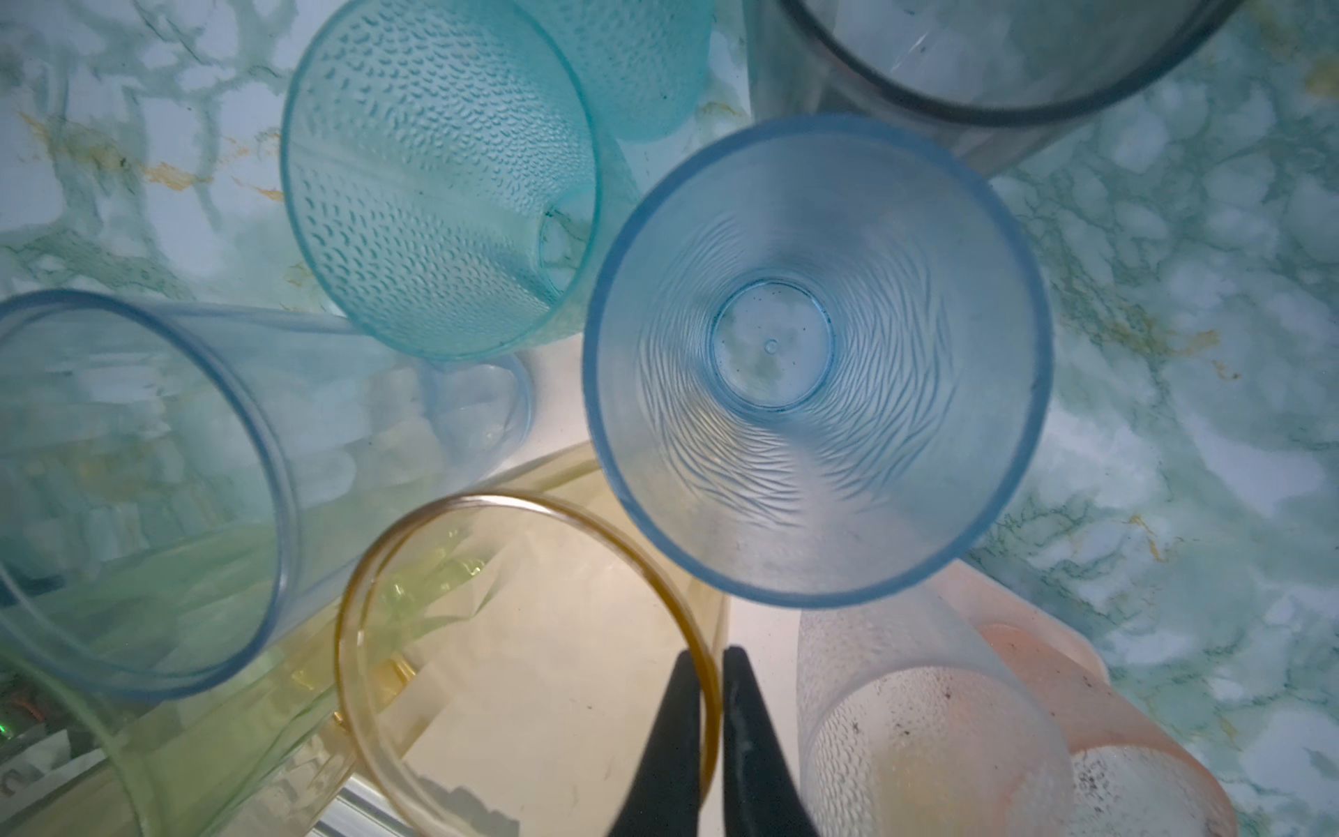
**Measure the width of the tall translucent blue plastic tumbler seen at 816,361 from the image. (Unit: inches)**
About 3.2 in across.

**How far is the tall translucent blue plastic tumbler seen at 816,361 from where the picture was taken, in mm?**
Somewhere near 220 mm.

